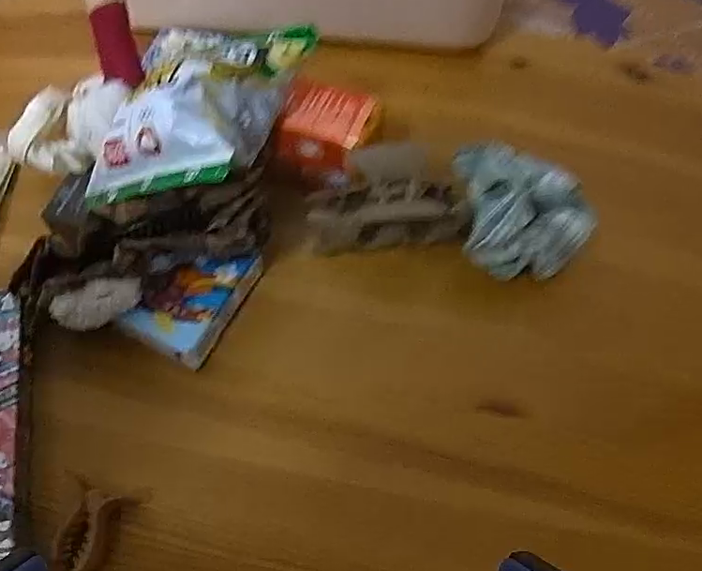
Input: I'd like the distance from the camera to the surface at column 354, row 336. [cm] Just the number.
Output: 33.1
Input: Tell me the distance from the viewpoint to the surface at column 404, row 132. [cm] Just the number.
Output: 39.2
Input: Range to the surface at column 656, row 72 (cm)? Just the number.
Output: 44.0
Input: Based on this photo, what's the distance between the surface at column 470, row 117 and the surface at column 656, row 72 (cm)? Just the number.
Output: 15.5
